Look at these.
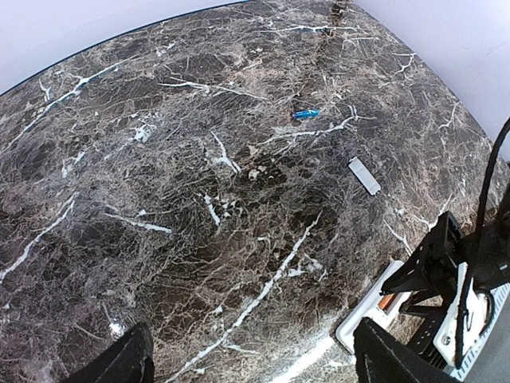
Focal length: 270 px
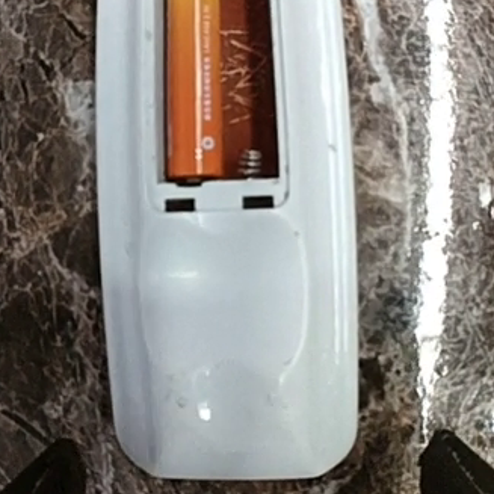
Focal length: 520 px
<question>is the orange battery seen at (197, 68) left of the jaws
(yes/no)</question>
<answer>yes</answer>
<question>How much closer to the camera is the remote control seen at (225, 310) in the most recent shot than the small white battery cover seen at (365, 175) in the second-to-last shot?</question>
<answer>11 inches</answer>
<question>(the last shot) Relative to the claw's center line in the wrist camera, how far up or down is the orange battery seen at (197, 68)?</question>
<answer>3 inches up</answer>
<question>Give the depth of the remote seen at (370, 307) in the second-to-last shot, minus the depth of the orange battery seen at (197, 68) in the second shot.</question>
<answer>7 inches</answer>
